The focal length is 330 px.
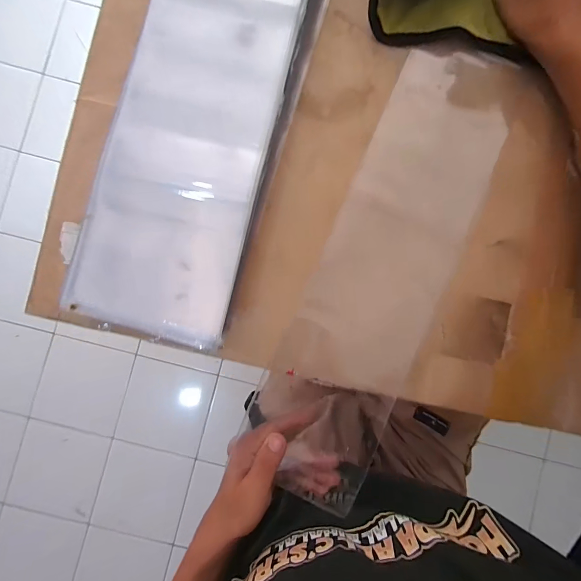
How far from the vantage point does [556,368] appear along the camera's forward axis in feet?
1.036

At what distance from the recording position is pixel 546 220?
1.026ft

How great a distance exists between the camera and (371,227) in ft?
1.019

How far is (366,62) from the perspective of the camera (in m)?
0.318

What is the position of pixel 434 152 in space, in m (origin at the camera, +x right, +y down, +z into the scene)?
(0.136, -0.131, 0.314)

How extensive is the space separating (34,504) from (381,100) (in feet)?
5.928

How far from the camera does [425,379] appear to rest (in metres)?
0.309

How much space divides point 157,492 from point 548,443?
141.3 centimetres

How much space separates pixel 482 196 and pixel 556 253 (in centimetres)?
8.8

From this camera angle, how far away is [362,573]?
12.56 inches

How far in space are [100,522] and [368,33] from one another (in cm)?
167.0

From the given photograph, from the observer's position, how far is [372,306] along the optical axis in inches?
12.34

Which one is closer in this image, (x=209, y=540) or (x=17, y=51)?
(x=209, y=540)

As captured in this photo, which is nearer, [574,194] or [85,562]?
[574,194]

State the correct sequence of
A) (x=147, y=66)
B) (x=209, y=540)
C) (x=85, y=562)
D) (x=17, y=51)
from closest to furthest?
(x=147, y=66), (x=209, y=540), (x=85, y=562), (x=17, y=51)

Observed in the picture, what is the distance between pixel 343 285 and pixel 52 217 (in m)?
0.279

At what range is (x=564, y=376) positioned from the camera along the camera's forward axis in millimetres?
315

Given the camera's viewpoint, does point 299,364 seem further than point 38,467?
No

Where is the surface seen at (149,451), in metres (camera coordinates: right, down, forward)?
(-0.583, 0.666, 1.377)

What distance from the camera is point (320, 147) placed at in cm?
31.1

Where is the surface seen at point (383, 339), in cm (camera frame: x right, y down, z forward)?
(8.8, 4.6, 31.2)

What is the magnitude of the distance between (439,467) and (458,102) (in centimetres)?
46.9

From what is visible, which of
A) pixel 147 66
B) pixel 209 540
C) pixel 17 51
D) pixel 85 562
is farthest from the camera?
pixel 17 51
